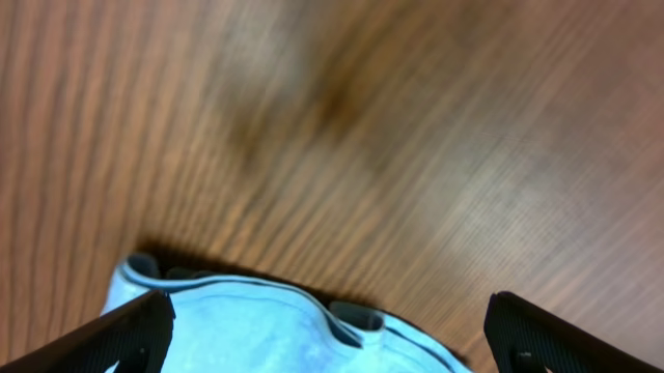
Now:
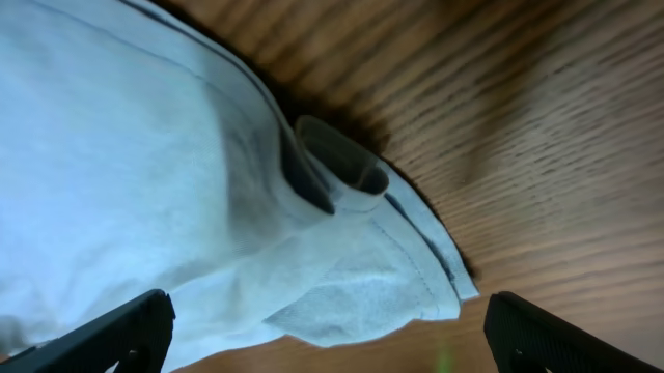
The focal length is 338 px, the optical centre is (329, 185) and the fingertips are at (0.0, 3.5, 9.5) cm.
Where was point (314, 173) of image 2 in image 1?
[346, 330]
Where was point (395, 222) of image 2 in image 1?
[399, 342]
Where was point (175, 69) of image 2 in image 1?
[267, 302]
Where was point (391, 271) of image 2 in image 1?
out of view
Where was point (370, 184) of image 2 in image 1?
[375, 325]
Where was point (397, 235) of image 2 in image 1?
[404, 350]
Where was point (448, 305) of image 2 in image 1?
out of view
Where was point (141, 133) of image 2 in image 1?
[249, 337]
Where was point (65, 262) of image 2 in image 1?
out of view
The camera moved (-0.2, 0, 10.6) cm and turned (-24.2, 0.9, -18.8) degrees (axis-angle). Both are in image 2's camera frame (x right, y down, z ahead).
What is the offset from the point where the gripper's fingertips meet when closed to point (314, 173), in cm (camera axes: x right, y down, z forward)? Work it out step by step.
In image 1: (346, 330)
Lens distortion: small
Corrected for the turn = (346, 330) rotated by (24.2, -0.9, 18.8) degrees = (318, 179)
Disparity in y = 179 - 173 = 6 px, too small to triangulate
Depth by eye ≈ 10.1 cm
Right of the camera = (x - centre x) * depth / focal length = (314 - 329) * 10.1 / 338 = -0.4 cm
Down from the camera = (y - centre y) * depth / focal length = (173 - 185) * 10.1 / 338 = -0.4 cm
From the fingertips = (right, down, depth) - fingertips = (-0.4, -0.4, 10.1) - (0.0, 3.5, 9.5) = (-0.4, -3.9, 0.6) cm
Between the fingers? no
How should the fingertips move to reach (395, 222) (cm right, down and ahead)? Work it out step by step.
In image 1: (399, 342)
Lens distortion: small
Corrected for the turn = (399, 342) rotated by (24.2, -0.9, 18.8) degrees = (360, 203)
Disparity in x = 360 - 395 = -35 px
Pixels from centre = 360 - 329 = 31 px
Depth = (focal length * move right - pixels from centre * move ahead) / disparity = (338 * (-0.2) - 31 * 10.6) / (-35) = (-67.6 - 328.6) / (-35) = -396.2 / (-35) = 11.3 cm
Right of the camera = (x - centre x) * depth / focal length = (395 - 329) * 11.3 / 338 = 2.2 cm
Down from the camera = (y - centre y) * depth / focal length = (222 - 185) * 11.3 / 338 = 1.2 cm
From the fingertips = (right, down, depth) - fingertips = (2.2, 1.2, 11.3) - (0.0, 3.5, 9.5) = (2.2, -2.3, 1.8) cm
Between the fingers? no
